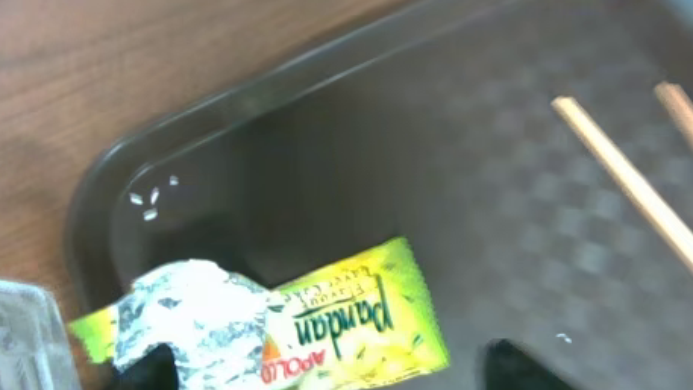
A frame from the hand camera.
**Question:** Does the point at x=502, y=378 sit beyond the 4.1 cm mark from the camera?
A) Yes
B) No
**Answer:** A) Yes

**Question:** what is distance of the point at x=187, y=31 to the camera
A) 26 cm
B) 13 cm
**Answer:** A) 26 cm

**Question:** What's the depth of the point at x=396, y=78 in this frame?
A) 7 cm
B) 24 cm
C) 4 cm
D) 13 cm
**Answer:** B) 24 cm

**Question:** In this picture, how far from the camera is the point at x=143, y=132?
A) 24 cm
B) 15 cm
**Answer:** A) 24 cm

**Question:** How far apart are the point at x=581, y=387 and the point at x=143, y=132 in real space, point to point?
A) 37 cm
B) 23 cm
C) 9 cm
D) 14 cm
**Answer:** B) 23 cm

